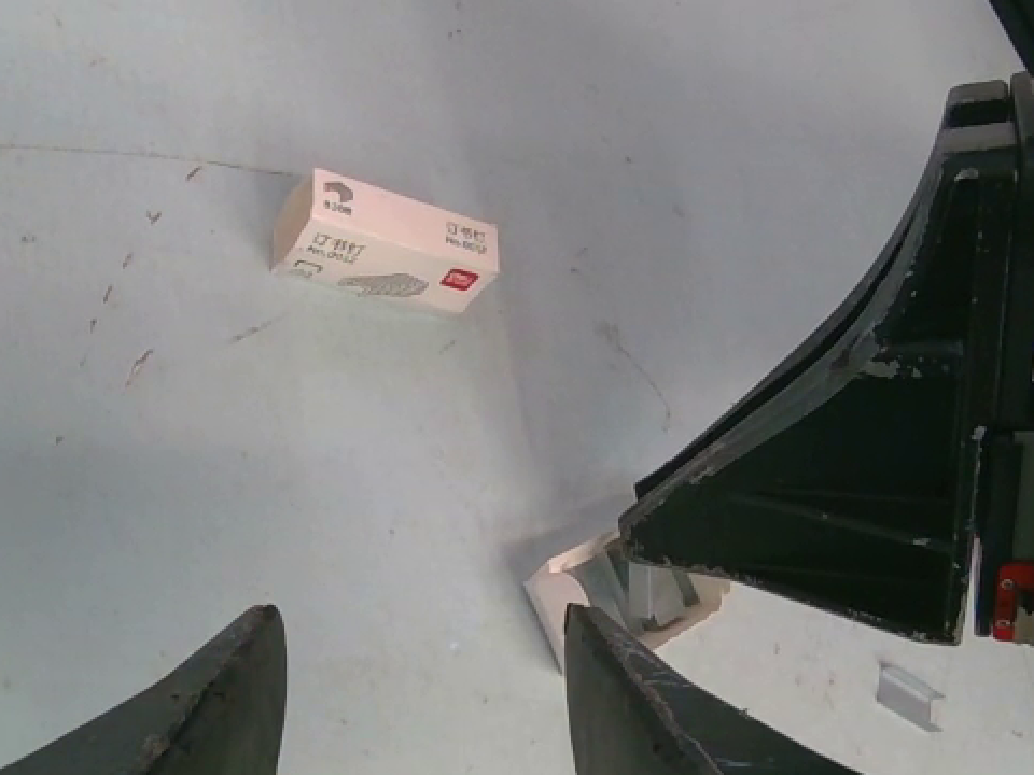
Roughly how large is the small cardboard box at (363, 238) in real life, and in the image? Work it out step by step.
Actual size ≈ 5.8 cm
Edges: (281, 216), (497, 275)
Size in the image = sqrt((497 - 281)^2 + (275 - 216)^2) = 224 px
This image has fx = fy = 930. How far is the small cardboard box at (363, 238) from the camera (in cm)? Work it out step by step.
Distance = focal length * actual size / size in the image = 930 * 5.8 / 224 = 24.1 cm
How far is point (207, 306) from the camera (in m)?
0.238
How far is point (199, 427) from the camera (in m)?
0.227
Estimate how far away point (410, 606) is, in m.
0.240
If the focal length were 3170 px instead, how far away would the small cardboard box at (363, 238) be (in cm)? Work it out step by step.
Distance = focal length * actual size / size in the image = 3170 * 5.8 / 224 = 82.1 cm
